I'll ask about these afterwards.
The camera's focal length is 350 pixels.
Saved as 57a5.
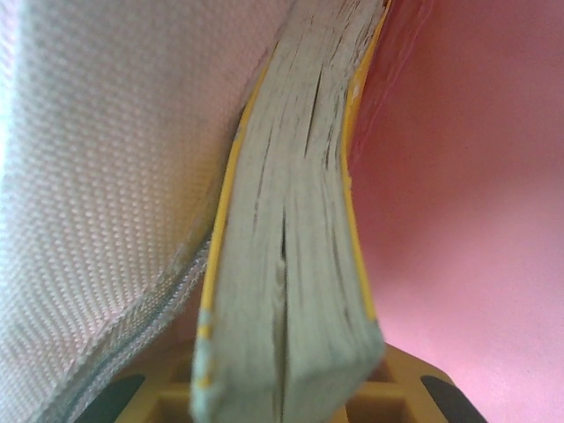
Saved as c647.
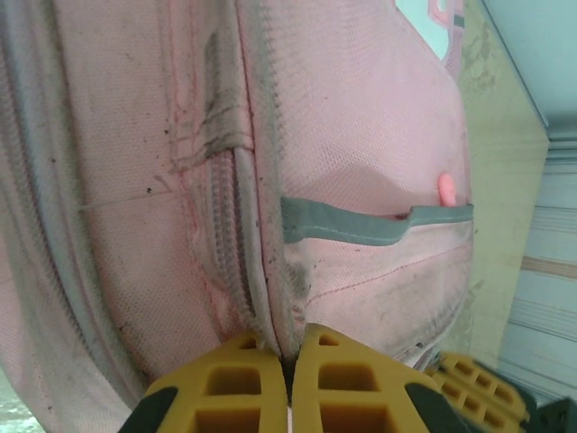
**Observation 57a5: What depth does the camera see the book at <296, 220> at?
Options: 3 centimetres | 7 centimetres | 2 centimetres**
7 centimetres

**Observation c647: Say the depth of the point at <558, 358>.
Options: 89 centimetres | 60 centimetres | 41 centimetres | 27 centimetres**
60 centimetres

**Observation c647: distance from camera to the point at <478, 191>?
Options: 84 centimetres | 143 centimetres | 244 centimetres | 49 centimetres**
49 centimetres

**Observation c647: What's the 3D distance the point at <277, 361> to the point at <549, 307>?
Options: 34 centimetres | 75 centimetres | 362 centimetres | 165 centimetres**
75 centimetres

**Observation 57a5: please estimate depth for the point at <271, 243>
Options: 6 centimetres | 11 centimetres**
6 centimetres

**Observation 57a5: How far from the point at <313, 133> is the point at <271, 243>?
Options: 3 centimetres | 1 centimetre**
3 centimetres

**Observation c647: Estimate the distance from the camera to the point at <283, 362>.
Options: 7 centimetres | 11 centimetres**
7 centimetres

